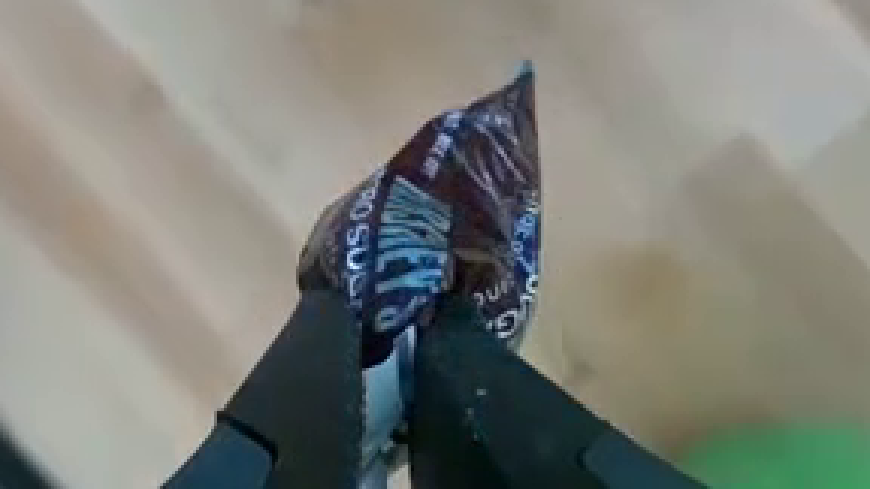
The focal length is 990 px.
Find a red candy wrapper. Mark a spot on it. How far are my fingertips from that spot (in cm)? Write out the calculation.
Where the fingertips would meet: pixel (411, 357), depth ≈ 10.9 cm
Red candy wrapper: pixel (430, 236), depth ≈ 11.5 cm
Ahead = object depth − fingertip depth = 11.5 − 10.9 = 0.6 cm
Right of the fingertips ≈ 0.3 cm
Down from the fingertips ≈ -1.3 cm
Distance = √(ahead² + right² + down²) = √(0.6² + 0.3² + (-1.3)²) = 1.5 cm
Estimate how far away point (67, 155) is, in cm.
34.9
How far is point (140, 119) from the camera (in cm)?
34.1
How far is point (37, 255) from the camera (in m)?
0.360
